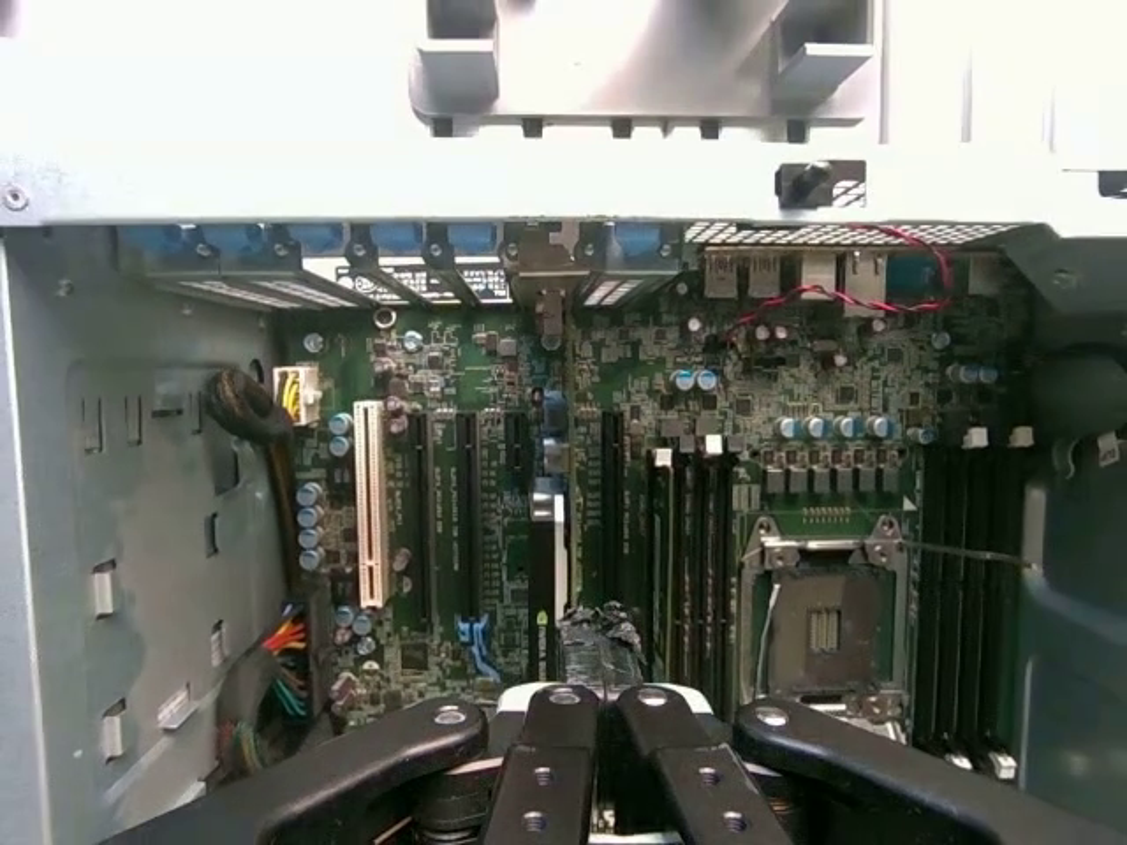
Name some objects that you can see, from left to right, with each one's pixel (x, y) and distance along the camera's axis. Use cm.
- black cable bundle: [233, 398], 23.0 cm
- white expansion slot: [368, 416], 28.2 cm
- black memory slot: [419, 442], 29.1 cm
- black memory slot: [467, 432], 29.4 cm
- black memory slot: [516, 425], 29.5 cm
- black memory slot: [611, 428], 29.4 cm
- green computer motherboard: [636, 458], 30.0 cm
- black memory slot: [657, 587], 30.0 cm
- black memory slot: [678, 646], 30.5 cm
- blue capacitor: [684, 381], 29.1 cm
- blue capacitor: [707, 379], 29.2 cm
- black memory slot: [707, 558], 30.2 cm
- black memory slot: [724, 557], 30.3 cm
- blue capacitor: [788, 428], 29.5 cm
- black memory slot: [925, 690], 31.3 cm
- black memory slot: [953, 536], 30.8 cm
- black memory slot: [979, 463], 30.4 cm
- black memory slot: [1008, 483], 30.6 cm

